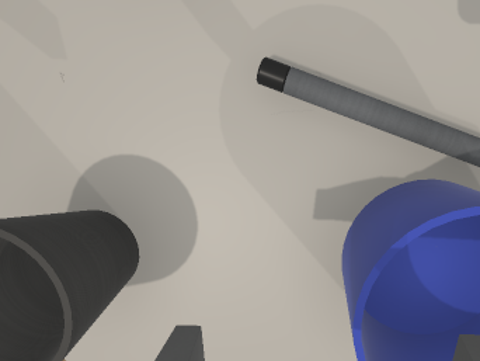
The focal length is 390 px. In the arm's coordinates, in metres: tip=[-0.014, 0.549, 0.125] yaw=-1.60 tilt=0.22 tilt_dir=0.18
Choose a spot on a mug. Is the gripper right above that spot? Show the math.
Mug: at (476, 291)
Going straight down, the gripper lands at: (324, 250)
Error right in the image ≈ 0.084 m
Error up in the image ≈ -0.019 m
Image right, in the arm's axes = (cos(yaw), sin(yaw)) = (cos(-1.60), sin(-1.60)) = (-0.029, -1.000)
Image up, in the arm's axes = (-sin(yaw), cos(yaw)) = (1.000, -0.029)
Move = error right · image right + error up · image up = 0.084 · (-0.029, -1.000) + (-0.019) · (1.000, -0.029) = (-0.021, -0.083) m
Goal = tip + move = (-0.014, 0.549) + (-0.021, -0.083) = (-0.035, 0.466) m
Distance to move = √((-0.021)² + (-0.083)²) = 0.086 m
Lined up (within 0.02 m)? 0.086 ≥ 0.02, so no
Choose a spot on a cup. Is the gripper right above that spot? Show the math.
Cup: at (17, 299)
Going straight down, the gripper lands at: (324, 250)
Error right in the image ≈ -0.150 m
Error up in the image ≈ -0.021 m
Image right, in the arm's axes = (cos(yaw), sin(yaw)) = (cos(-1.60), sin(-1.60)) = (-0.029, -1.000)
Image up, in the arm's axes = (-sin(yaw), cos(yaw)) = (1.000, -0.029)
Move = error right · image right + error up · image up = -0.150 · (-0.029, -1.000) + (-0.021) · (1.000, -0.029) = (-0.017, 0.151) m
Goal = tip + move = (-0.014, 0.549) + (-0.017, 0.151) = (-0.031, 0.700) m
Distance to move = √((-0.017)² + 0.151²) = 0.152 m
Lined up (within 0.02 m)? 0.152 ≥ 0.02, so no
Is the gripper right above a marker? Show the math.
Marker: at (383, 115)
Going straight down, the gripper lands at: (324, 250)
Error right in the image ≈ 0.025 m
Error up in the image ≈ 0.072 m
Image right, in the arm's axes = (cos(yaw), sin(yaw)) = (cos(-1.60), sin(-1.60)) = (-0.029, -1.000)
Image up, in the arm's axes = (-sin(yaw), cos(yaw)) = (1.000, -0.029)
Move = error right · image right + error up · image up = 0.025 · (-0.029, -1.000) + 0.072 · (1.000, -0.029) = (0.071, -0.027) m
Goal = tip + move = (-0.014, 0.549) + (0.071, -0.027) = (0.057, 0.522) m
Distance to move = √(0.071² + (-0.027)²) = 0.076 m
Lined up (within 0.02 m)? 0.076 ≥ 0.02, so no
